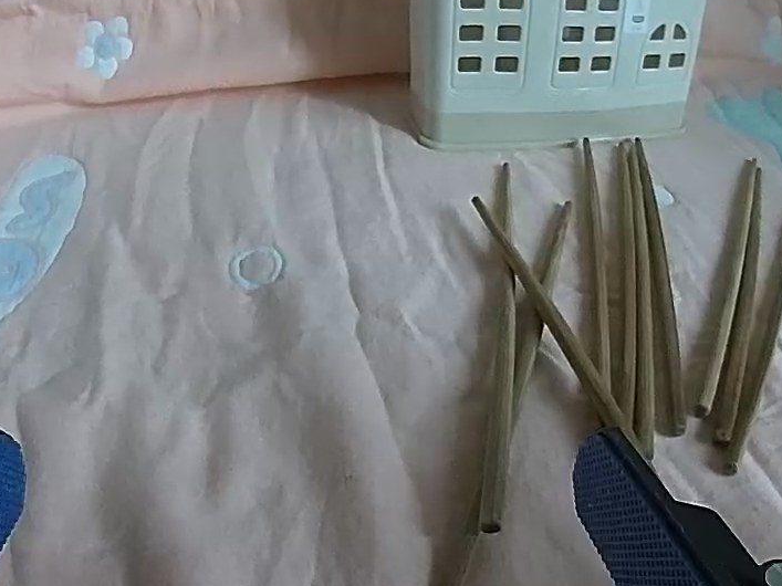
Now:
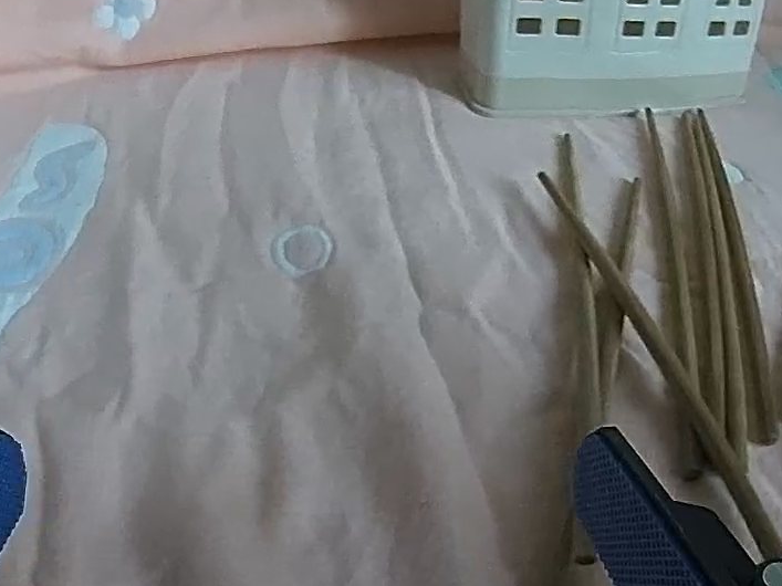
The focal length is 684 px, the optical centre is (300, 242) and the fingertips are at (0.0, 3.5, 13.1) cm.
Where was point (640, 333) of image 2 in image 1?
[557, 338]
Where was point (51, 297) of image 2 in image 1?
[34, 306]
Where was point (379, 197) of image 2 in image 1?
[328, 221]
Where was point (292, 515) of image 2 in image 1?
[236, 486]
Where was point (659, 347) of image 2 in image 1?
[574, 350]
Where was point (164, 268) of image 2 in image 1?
[133, 281]
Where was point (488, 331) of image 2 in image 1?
[417, 335]
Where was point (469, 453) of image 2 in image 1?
[393, 436]
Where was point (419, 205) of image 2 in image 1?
[364, 228]
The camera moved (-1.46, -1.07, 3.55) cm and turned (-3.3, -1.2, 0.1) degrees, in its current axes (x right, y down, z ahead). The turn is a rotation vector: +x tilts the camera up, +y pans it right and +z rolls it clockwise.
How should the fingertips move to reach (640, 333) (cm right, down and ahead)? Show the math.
Match in image 1: (557, 338)
Lens distortion: too large to triangulate
Depth by eye ≈ 22.3 cm
Right of the camera ≈ 12.3 cm
Down from the camera ≈ 3.3 cm
From the fingertips = (right, down, depth) - fingertips = (12.3, 3.3, 22.3) - (0.0, 3.5, 13.1) = (12.3, -0.2, 9.2) cm
Would the fingertips close on that exact spot? no
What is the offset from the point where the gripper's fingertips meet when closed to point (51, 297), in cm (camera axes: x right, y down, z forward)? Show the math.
Match in image 1: (34, 306)
Lens distortion: small
With the camera's turn undone = (34, 306) rotated by (3.3, 1.2, -0.1) degrees = (51, 267)
Disparity in y = 267 - 297 = -30 px
Pixels from centre = 267 - 242 = 25 px
Depth = (focal length * move down - pixels from centre * move ahead) / disparity = (684 * (-1.07) - 25 * 3.55) / (-30) = (-731.88 - 88.75) / (-30) = -820.63 / (-30) = 27.4 cm
Right of the camera ≈ -10.5 cm
Down from the camera ≈ 2.3 cm
From the fingertips = (right, down, depth) - fingertips = (-10.5, 2.3, 27.4) - (0.0, 3.5, 13.1) = (-10.5, -1.2, 14.3) cm
Would the fingertips close on that exact spot? no
